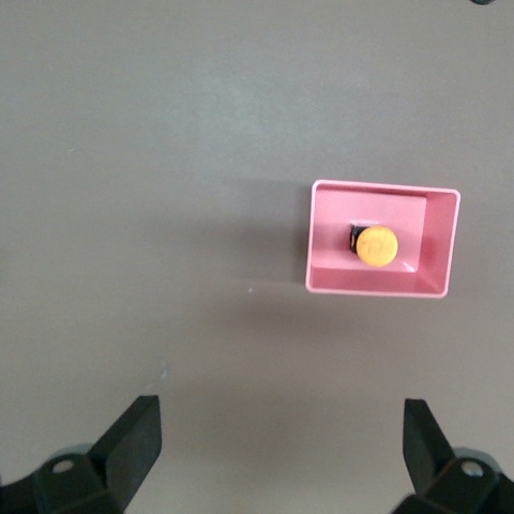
Which way, left or right, should the box @ (380, 288) be pushed, as seen from the camera, to bring it to the middle of the picture?
Answer: Left.
If the image were flipped top to bottom before planning, on which side, right or left, would the button @ (376, 246) appear?
Answer: Right.
